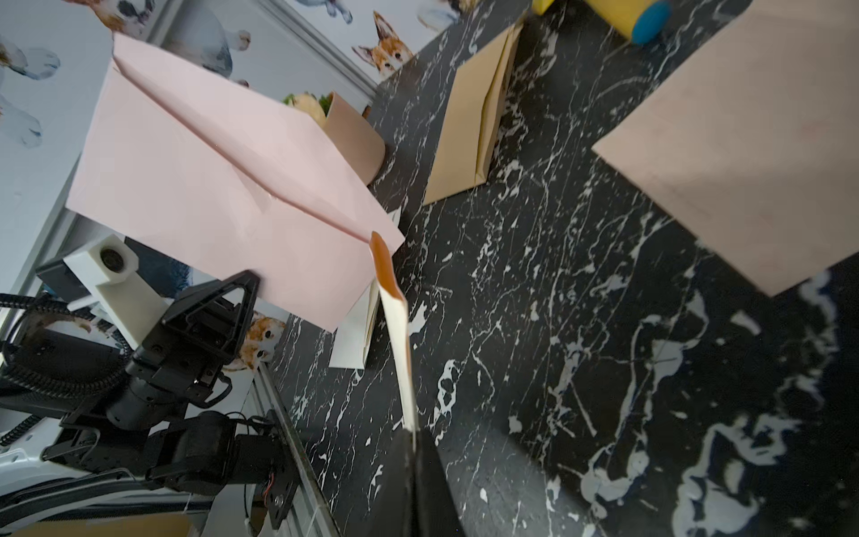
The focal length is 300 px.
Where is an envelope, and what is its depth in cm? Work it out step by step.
Location: (213, 172)
Endpoints: (197, 268), (276, 101)
Size in the image = sqrt((276 - 197)^2 + (268 - 101)^2) = 185 px
Real size: about 14.3 cm
Depth = focal length * real size / size in the image = 300 * 14.3 / 185 = 23.2 cm
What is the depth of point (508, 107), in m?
0.331
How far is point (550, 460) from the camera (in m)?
0.185
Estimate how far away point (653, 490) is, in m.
0.146
